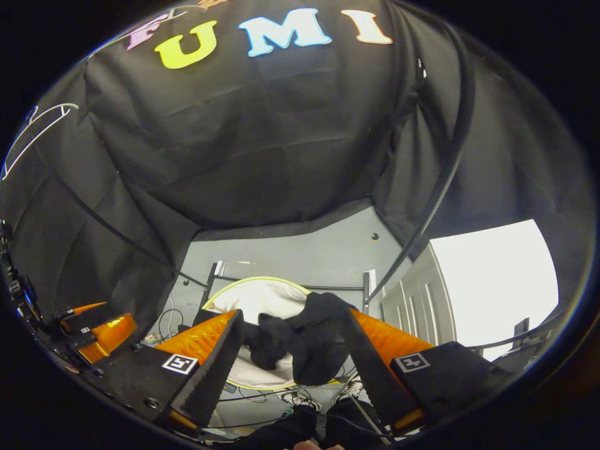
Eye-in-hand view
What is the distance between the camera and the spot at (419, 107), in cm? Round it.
67 cm

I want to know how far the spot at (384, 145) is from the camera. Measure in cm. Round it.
91 cm

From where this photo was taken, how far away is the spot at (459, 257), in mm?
351 mm

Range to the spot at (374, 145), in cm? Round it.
91 cm

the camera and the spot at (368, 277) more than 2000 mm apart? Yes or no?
no

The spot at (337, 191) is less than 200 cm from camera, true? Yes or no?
yes

